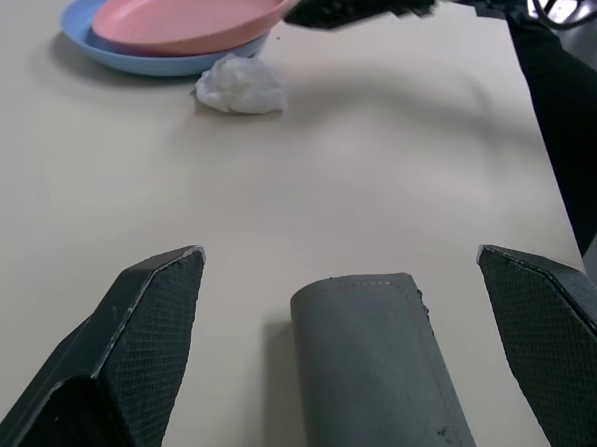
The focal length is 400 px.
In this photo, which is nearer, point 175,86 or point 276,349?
point 276,349

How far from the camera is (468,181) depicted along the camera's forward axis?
276 millimetres

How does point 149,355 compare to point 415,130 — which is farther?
point 415,130

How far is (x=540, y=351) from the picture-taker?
74 mm

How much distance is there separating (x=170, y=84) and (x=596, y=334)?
0.35 metres

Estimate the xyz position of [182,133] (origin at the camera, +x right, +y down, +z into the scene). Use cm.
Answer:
(-8.7, -6.7, 29.7)

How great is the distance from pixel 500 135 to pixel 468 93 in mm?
68

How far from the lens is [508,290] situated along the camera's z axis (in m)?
0.09

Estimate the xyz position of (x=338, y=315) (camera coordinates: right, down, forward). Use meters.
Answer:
(0.016, 0.038, 0.162)

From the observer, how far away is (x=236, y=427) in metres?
0.15

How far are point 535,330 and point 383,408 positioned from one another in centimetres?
7.6

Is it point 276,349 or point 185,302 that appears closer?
point 185,302

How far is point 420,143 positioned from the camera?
30.2 cm

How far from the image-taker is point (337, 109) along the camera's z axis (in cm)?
32.9

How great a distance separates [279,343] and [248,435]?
42 mm

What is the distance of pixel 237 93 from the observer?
0.30 metres

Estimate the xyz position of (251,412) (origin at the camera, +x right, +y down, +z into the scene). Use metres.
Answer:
(-0.019, 0.077, 0.160)

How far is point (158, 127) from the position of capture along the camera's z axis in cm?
30.1

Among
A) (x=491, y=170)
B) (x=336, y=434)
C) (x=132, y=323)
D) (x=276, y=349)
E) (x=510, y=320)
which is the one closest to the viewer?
(x=132, y=323)

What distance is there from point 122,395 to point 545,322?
2.95 inches

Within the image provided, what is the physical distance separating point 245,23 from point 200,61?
4.8 centimetres

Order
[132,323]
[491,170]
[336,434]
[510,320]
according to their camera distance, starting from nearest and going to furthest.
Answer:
[132,323]
[510,320]
[336,434]
[491,170]

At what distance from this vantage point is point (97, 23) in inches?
14.75
